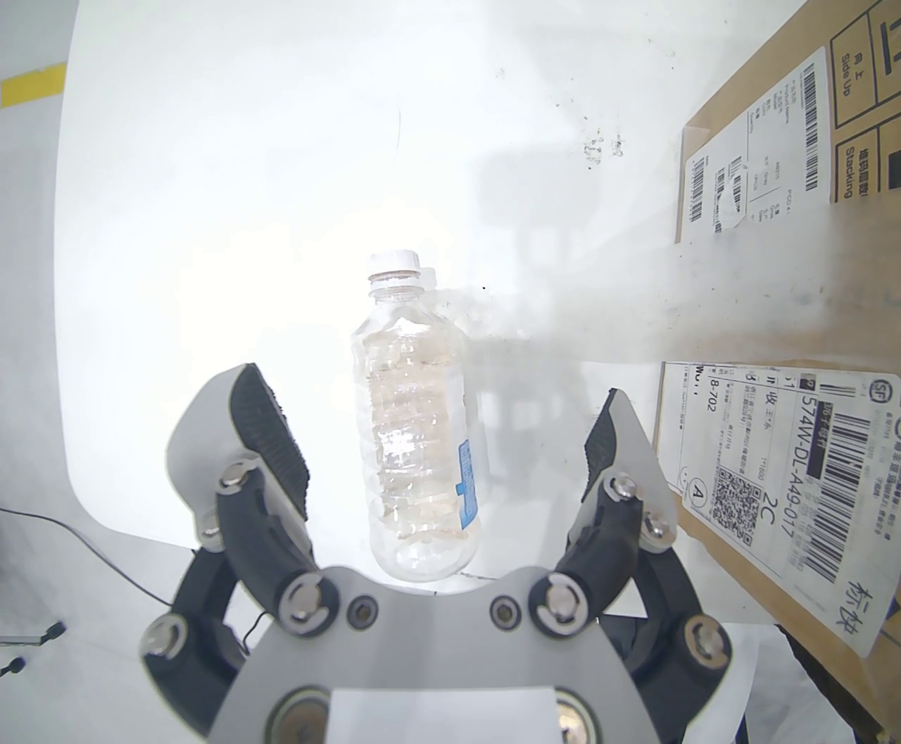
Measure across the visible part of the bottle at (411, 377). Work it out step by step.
True size ≈ 17.7 cm
Edge pixels: (401, 250), (427, 581)
Size in the image = √((427 − 401)² + (581 − 250)²) = 332 px
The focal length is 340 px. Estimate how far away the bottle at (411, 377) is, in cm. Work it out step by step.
Depth = focal length × true size / size in the image = 340 × 17.7 / 332 = 18.1 cm
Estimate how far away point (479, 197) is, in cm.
21.1
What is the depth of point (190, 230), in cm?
23.3
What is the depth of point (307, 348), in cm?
23.6
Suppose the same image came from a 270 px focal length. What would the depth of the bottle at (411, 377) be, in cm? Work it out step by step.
Depth = focal length × true size / size in the image = 270 × 17.7 / 332 = 14.4 cm
